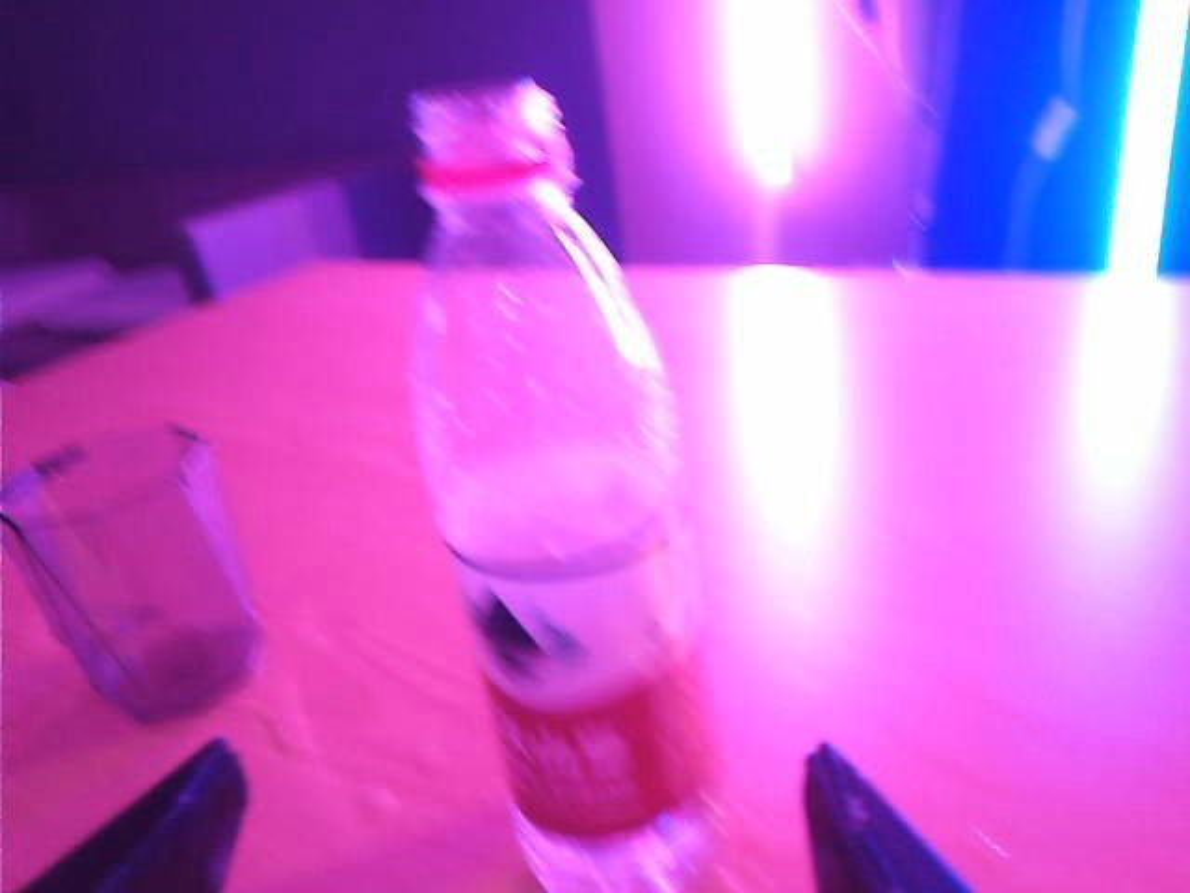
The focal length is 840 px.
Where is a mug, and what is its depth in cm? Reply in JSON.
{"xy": [140, 596], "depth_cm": 33.6}
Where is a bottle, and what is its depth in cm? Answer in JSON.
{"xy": [560, 560], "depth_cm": 20.0}
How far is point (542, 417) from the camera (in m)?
0.19
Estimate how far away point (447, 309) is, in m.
0.19
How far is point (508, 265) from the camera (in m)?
0.18
